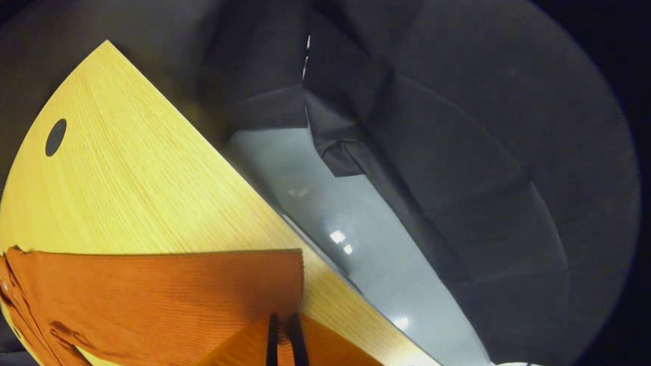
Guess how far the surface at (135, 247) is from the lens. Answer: 0.120 meters
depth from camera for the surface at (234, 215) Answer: 0.122 meters
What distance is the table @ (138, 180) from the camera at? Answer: 0.128 meters
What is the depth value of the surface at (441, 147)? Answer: 0.460 meters
